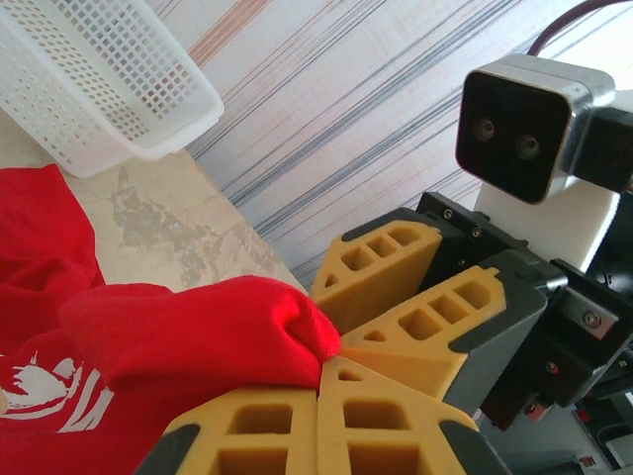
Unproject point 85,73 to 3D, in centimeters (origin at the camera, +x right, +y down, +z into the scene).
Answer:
(-30.0, -21.3, 50.4)

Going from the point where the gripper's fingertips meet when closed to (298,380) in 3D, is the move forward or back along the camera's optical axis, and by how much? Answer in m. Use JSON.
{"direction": "back", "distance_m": 0.020}

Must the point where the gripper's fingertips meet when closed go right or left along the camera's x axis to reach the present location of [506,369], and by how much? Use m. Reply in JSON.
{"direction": "right", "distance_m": 0.077}

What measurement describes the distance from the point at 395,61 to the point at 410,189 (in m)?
0.211

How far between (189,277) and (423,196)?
1.224ft

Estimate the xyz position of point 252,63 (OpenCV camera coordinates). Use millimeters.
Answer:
(-96, -276, 619)

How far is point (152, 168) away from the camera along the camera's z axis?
530 mm

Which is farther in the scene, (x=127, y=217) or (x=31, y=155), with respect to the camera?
(x=127, y=217)

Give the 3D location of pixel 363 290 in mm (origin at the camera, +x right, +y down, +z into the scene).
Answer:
(18, 20, 137)

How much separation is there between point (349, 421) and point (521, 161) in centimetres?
11.1

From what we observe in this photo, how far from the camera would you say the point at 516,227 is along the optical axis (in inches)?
6.51

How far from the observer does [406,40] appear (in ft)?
1.893

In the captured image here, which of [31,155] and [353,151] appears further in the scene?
[353,151]

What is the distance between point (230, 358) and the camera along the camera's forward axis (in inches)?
2.96

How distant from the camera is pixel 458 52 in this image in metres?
0.576

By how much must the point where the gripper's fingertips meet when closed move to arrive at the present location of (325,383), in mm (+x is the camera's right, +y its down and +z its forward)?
(2, -5, -17)

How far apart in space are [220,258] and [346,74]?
34.8cm

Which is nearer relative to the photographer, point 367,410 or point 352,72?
point 367,410

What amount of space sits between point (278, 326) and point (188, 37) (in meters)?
0.660

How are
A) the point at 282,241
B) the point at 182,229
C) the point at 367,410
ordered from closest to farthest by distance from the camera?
the point at 367,410
the point at 182,229
the point at 282,241

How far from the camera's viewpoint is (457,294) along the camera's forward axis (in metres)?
0.123

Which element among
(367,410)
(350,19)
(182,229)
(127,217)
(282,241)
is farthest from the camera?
(282,241)

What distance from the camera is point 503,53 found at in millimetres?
568

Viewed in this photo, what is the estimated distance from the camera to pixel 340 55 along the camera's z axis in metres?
0.598

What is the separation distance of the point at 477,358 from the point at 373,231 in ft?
0.209

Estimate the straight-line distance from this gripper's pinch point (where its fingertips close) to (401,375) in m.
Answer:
0.026

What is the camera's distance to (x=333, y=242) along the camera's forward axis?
15.1cm
